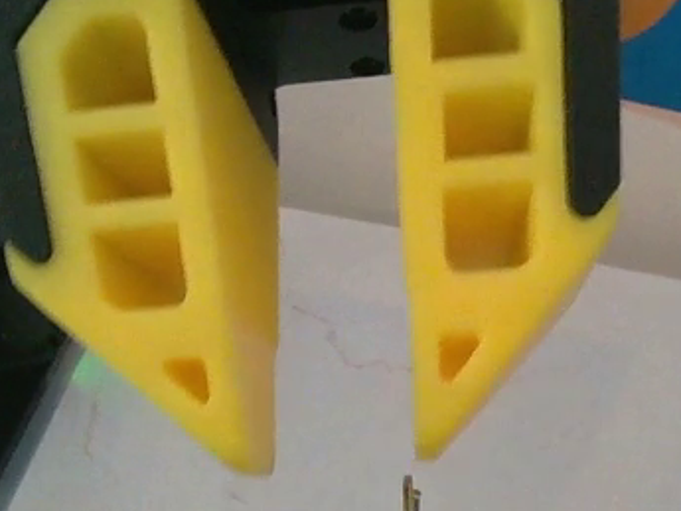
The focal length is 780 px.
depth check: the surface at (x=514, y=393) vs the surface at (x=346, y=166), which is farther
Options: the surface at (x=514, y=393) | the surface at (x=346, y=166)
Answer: the surface at (x=346, y=166)
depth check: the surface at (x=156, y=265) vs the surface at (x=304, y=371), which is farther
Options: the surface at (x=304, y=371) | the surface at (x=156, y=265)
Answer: the surface at (x=304, y=371)
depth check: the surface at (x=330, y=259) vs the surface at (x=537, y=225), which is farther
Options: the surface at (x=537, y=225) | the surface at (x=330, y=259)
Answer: the surface at (x=330, y=259)
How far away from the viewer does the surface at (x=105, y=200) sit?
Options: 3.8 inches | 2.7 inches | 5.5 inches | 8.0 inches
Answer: 3.8 inches
